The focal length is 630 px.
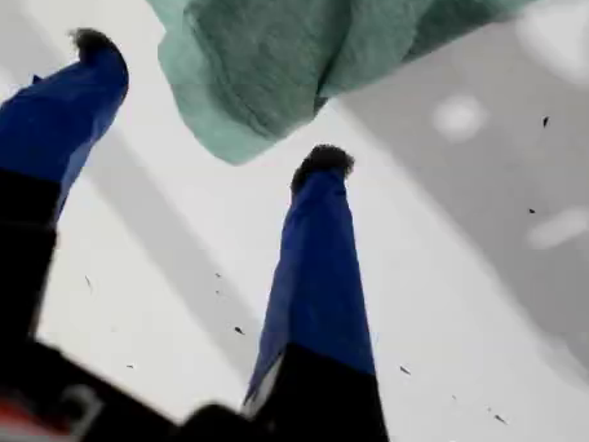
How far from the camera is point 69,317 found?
312 mm

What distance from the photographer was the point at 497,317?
0.635 ft

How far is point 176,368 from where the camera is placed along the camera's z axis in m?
0.298

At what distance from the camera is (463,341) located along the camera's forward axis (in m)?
0.205

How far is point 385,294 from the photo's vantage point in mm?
208

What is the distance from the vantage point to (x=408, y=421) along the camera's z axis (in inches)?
9.48

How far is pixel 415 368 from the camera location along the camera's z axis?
22.2cm
